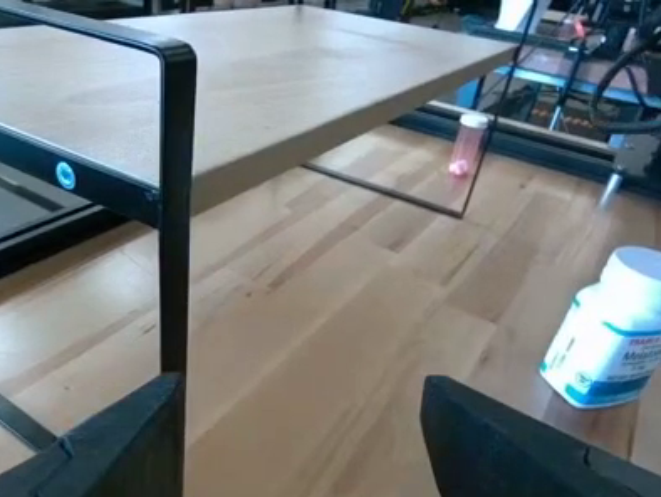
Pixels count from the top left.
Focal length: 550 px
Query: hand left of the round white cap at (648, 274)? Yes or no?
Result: yes
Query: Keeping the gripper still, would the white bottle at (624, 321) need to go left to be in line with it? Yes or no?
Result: yes
